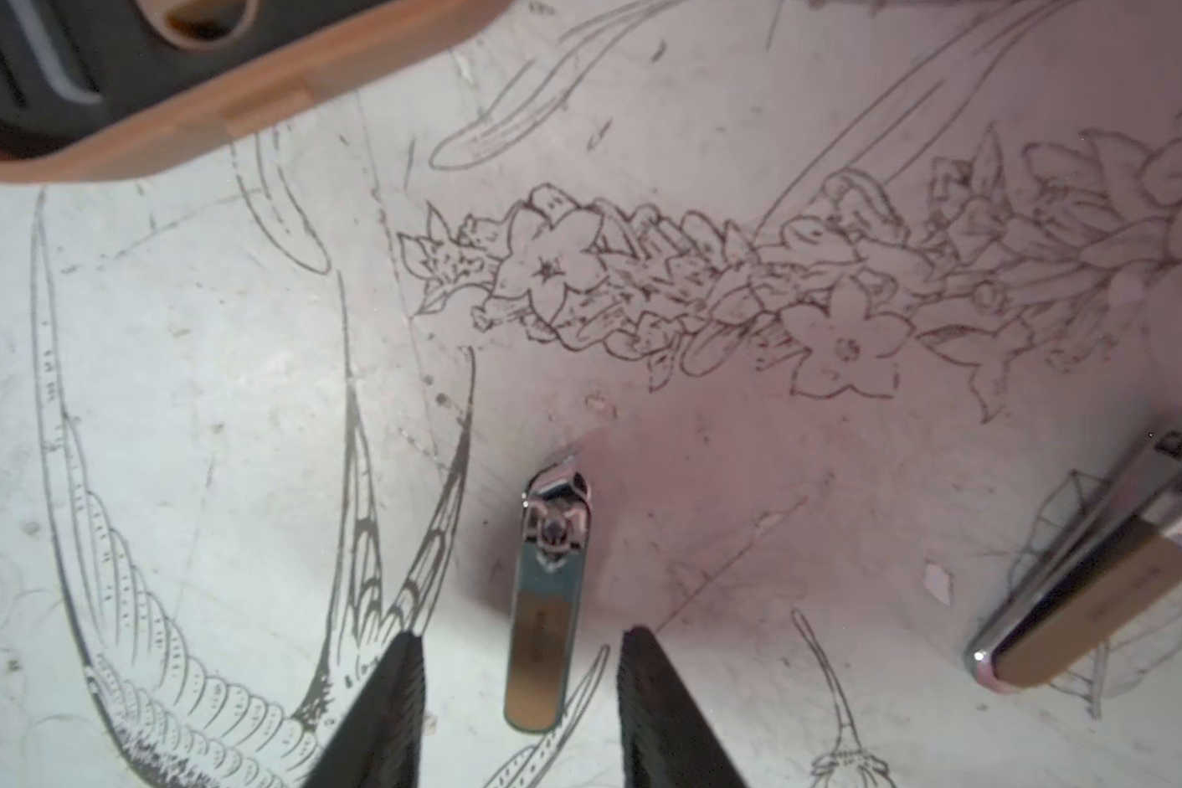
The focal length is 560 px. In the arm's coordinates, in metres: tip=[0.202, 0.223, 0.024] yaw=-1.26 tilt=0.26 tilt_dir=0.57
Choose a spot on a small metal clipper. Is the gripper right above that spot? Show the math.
Small metal clipper: pixel (544, 600)
Where the gripper would land: (529, 621)
Error right in the picture ≈ 0.002 m
Error up in the picture ≈ 0.004 m
Picture right, in the arm's axes = (cos(yaw), sin(yaw)) = (cos(-1.26), sin(-1.26)) = (0.306, -0.952)
Picture up, in the arm's axes = (-sin(yaw), cos(yaw)) = (0.952, 0.306)
Move = error right * picture right + error up * picture up = 0.002 * (0.306, -0.952) + 0.004 * (0.952, 0.306) = (0.004, -0.001) m
New position = tip + move = (0.202, 0.223) + (0.004, -0.001) = (0.206, 0.222) m
Length of the move = sqrt(0.004^2 + (-0.001)^2) = 0.004 m
Lined up (within 0.02 m)? 0.004 < 0.02, so yes
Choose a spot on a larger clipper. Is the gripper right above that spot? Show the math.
Larger clipper: pixel (1113, 564)
Where the gripper would land: (529, 621)
Error right in the picture ≈ 0.097 m
Error up in the picture ≈ 0.017 m
Picture right, in the arm's axes = (cos(yaw), sin(yaw)) = (cos(-1.26), sin(-1.26)) = (0.306, -0.952)
Picture up, in the arm's axes = (-sin(yaw), cos(yaw)) = (0.952, 0.306)
Move = error right * picture right + error up * picture up = 0.097 * (0.306, -0.952) + 0.017 * (0.952, 0.306) = (0.046, -0.087) m
New position = tip + move = (0.202, 0.223) + (0.046, -0.087) = (0.248, 0.136) m
Length of the move = sqrt(0.046^2 + (-0.087)^2) = 0.098 m
Lined up (within 0.02 m)? 0.098 >= 0.02, so no
